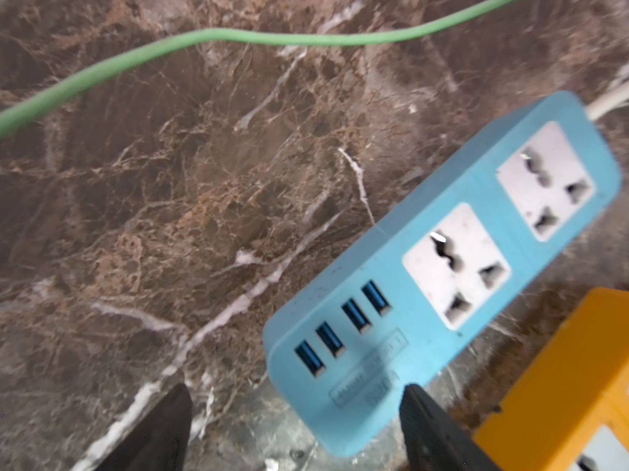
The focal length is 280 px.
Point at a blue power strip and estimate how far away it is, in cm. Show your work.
Location: (439, 275)
Edge pixels: (292, 406), (586, 117)
Size in pixels = sqrt((586 - 292)^2 + (406 - 117)^2) = 412 px
Physical size: about 15.8 cm
Distance from the camera = focal length * physical size / size in pixels = 280 * 15.8 / 412 = 10.7 cm
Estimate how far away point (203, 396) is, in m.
0.125
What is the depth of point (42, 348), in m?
0.116
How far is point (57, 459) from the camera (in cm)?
11.7
